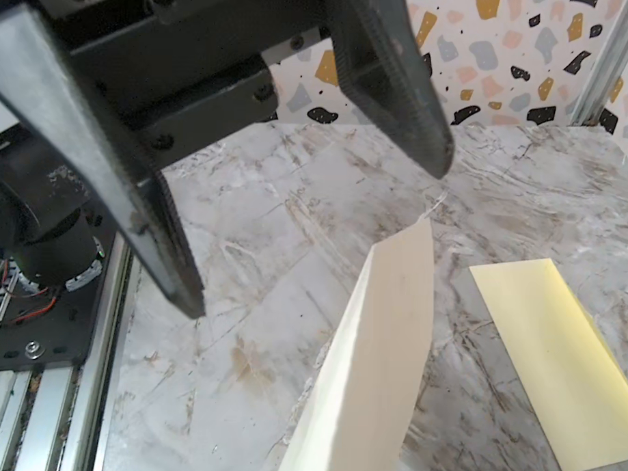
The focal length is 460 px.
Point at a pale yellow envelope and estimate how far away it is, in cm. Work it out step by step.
Pixel: (562, 361)
Endpoints: (520, 261), (615, 463)
Span in pixels = sqrt((615 - 520)^2 + (463 - 261)^2) = 223 px
Real span: about 21.6 cm
Distance = focal length * real span / span in pixels = 460 * 21.6 / 223 = 44.6 cm
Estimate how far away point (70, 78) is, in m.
0.111
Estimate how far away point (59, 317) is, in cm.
40.6
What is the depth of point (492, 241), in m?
0.566
